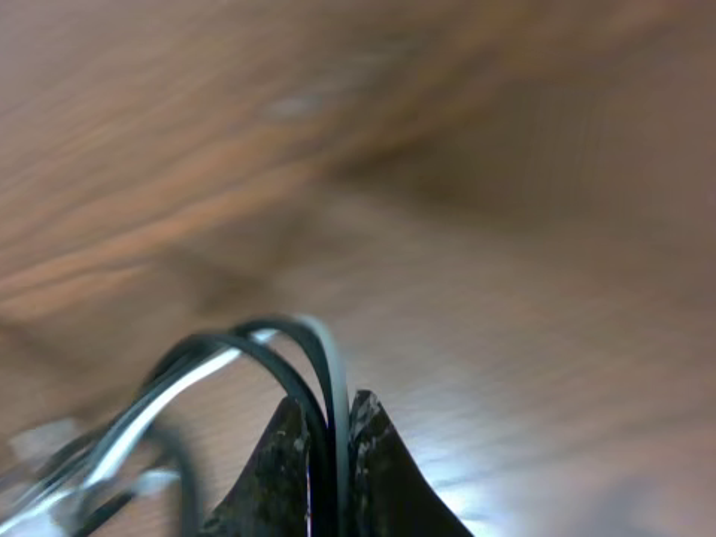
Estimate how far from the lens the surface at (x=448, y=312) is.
23.6 centimeters
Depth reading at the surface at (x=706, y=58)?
22.2 centimeters
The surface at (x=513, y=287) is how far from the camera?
23.1 centimeters
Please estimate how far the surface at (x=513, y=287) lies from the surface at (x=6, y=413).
30.0 centimeters
